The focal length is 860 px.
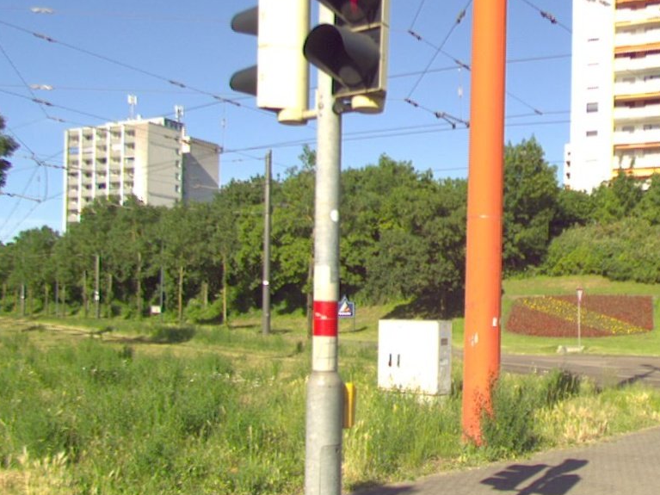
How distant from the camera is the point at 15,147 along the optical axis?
94.1ft

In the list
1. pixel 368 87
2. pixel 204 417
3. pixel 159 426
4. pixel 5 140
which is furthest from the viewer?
pixel 5 140

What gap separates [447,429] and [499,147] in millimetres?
53288

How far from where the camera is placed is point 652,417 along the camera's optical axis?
12.2 m

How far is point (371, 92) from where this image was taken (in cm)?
364

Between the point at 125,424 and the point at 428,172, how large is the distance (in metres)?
69.6

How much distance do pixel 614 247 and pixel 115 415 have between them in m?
52.2

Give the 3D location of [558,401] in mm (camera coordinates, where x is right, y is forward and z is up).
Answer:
(3109, 11271, -2029)

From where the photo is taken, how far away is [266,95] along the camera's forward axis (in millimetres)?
3926

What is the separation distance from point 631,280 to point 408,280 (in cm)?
1625

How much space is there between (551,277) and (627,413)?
48.6 m

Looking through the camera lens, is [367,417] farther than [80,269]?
No

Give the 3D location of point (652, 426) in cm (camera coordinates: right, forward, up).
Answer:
(453, 1143, -245)

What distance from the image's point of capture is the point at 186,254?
169 feet

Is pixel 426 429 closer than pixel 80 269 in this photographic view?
Yes

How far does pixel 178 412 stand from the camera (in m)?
8.84

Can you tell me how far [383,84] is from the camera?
3.62m

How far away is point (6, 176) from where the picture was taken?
2842 cm

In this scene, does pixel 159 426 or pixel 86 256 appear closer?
pixel 159 426

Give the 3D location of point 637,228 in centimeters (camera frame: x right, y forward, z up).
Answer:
(2202, 5919, 143)

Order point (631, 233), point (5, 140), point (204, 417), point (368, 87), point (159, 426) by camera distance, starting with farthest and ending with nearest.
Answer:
point (631, 233) → point (5, 140) → point (204, 417) → point (159, 426) → point (368, 87)

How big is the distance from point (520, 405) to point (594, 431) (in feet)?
6.35

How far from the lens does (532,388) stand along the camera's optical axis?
9.21 m
